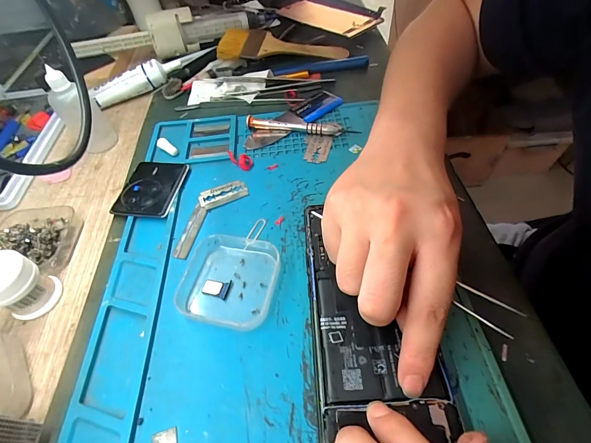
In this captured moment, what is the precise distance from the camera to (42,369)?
0.672 ft

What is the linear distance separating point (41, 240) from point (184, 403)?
0.182m

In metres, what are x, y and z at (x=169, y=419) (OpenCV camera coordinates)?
(-0.071, 0.112, 0.177)

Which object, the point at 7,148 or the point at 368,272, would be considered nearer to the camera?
the point at 368,272

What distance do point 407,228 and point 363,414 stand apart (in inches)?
3.97

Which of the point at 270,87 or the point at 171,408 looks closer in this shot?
the point at 171,408

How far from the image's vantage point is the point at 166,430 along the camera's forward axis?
17.4 centimetres

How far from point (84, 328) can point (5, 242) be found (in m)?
0.104

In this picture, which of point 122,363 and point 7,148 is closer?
point 122,363

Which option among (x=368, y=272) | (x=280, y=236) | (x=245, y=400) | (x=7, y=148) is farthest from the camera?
(x=7, y=148)

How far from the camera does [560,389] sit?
17.1 centimetres

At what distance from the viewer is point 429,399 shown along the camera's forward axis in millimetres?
168

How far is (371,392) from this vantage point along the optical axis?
172 mm

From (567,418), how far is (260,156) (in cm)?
27.9

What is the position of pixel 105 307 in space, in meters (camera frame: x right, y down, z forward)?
(-0.131, 0.059, 0.217)

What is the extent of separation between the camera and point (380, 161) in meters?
0.201

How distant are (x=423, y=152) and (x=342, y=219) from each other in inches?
2.81

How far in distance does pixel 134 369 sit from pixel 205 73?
0.335m

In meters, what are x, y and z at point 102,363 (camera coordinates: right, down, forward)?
(-0.122, 0.090, 0.199)

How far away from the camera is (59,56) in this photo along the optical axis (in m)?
0.462

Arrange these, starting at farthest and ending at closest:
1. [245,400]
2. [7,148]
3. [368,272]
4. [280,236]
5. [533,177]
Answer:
1. [533,177]
2. [7,148]
3. [280,236]
4. [245,400]
5. [368,272]

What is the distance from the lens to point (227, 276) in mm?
228

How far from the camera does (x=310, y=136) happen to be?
312 millimetres
